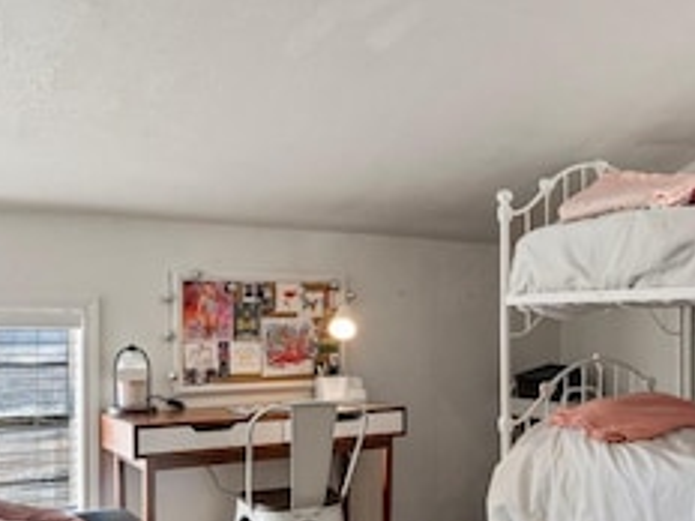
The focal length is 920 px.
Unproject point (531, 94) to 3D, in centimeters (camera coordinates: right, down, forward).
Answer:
(69, -62, 343)

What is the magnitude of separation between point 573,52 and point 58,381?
8.22 ft

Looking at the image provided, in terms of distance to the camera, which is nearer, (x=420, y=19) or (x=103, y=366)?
(x=420, y=19)

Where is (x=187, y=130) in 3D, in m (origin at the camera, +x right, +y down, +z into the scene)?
(-0.51, -0.43, 3.41)

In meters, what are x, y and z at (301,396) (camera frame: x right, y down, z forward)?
(-0.20, 0.65, 4.48)

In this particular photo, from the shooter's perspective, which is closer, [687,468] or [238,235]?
[687,468]

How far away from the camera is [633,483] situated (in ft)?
9.61

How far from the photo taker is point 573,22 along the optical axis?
301 cm

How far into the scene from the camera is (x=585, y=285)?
3.26 m

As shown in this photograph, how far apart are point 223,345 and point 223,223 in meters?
0.55

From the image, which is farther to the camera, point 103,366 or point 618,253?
point 103,366

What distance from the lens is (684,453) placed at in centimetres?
295

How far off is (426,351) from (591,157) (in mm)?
1393

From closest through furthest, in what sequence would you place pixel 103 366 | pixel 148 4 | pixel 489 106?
pixel 148 4 → pixel 489 106 → pixel 103 366

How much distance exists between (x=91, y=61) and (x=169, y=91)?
26 cm

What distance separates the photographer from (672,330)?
4.20 m

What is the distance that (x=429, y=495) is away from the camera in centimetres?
472

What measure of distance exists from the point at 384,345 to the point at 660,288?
1983 mm

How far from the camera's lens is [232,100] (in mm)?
3253

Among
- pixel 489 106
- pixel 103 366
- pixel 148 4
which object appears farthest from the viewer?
pixel 103 366

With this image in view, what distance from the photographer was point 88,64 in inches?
118

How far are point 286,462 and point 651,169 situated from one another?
217 cm

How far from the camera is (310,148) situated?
363 cm
